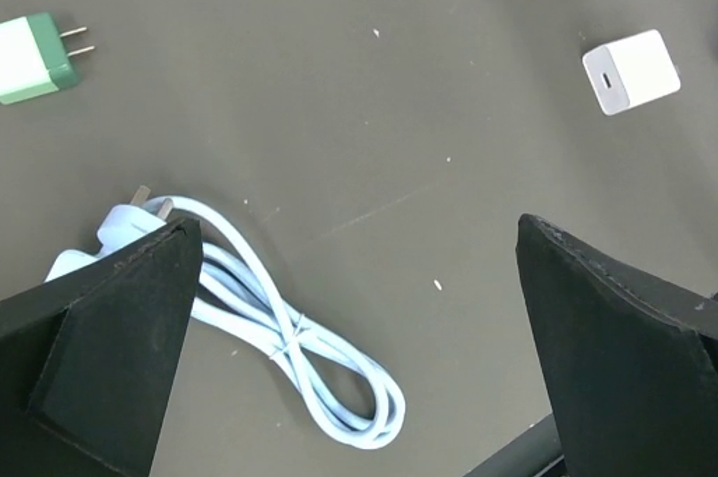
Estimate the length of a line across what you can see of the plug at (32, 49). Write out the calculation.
Actual size ≈ 4.4 cm
Edges: (23, 18), (45, 92)
Size in pixels = √((45 - 23)² + (92 - 18)²) = 77 px
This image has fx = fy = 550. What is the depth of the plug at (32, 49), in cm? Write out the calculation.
Depth = focal length · actual size / size in pixels = 550 · 4.4 / 77 = 31.4 cm
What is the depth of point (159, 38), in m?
0.35
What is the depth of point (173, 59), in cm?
35.6
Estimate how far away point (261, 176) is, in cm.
35.7
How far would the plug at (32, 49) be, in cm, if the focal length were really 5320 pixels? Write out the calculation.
Depth = focal length · actual size / size in pixels = 5320 · 4.4 / 77 = 304.0 cm
